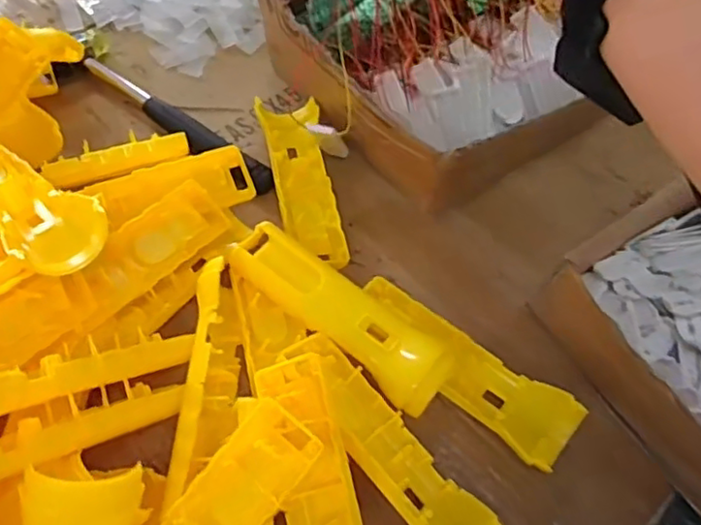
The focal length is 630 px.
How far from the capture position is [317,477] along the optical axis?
0.33 metres

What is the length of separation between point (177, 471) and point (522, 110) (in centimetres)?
36.9

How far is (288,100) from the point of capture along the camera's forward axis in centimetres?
56.0

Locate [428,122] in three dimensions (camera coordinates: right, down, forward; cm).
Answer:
(5.8, -10.5, 47.1)

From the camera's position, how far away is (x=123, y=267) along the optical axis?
0.40 meters

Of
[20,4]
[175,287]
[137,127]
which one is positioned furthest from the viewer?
[20,4]

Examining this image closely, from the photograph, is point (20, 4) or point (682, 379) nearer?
point (682, 379)

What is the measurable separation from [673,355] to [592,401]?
58mm

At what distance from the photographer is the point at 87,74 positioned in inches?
21.98

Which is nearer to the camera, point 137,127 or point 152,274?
point 152,274

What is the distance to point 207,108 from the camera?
55.2 centimetres

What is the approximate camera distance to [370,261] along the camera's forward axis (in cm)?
47.1

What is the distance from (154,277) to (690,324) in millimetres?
356

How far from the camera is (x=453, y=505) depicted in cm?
36.5

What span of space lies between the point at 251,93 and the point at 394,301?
255 millimetres

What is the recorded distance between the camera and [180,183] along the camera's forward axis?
43.7 cm

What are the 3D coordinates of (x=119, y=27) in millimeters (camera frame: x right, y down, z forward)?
(-215, -219, 588)

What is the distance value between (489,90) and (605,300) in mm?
184

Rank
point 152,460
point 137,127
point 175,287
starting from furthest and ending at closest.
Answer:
point 137,127, point 175,287, point 152,460

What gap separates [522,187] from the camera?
0.51 meters

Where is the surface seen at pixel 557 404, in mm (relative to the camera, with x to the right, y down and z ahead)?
(131, 89, 396)

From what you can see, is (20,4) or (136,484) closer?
(136,484)

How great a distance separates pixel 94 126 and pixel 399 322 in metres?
0.31
